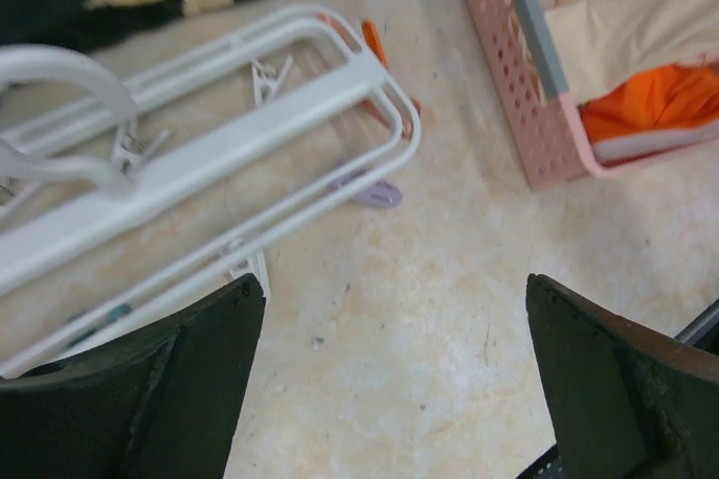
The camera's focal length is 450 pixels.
Identify whether the pink basket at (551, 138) is left or right of the gripper in the image.
right
would 29 cm of forward travel leave the gripper short of the pink basket
nope
how far till the fingertips are even with the orange cloth at (674, 97)
approximately 28.9 cm
